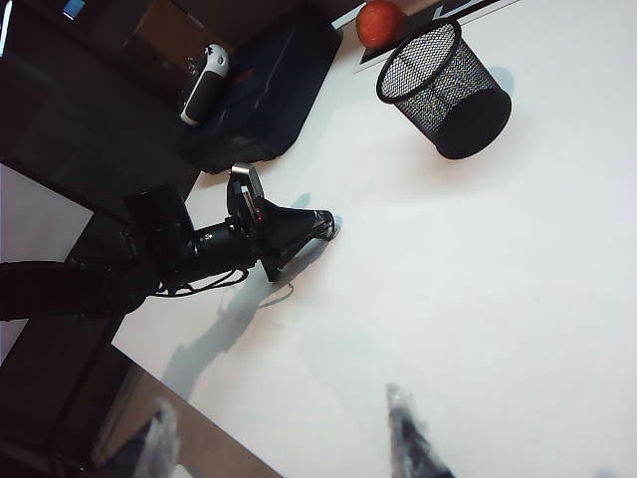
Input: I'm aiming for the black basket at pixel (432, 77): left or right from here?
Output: Right.
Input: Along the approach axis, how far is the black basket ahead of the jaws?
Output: 334 millimetres.
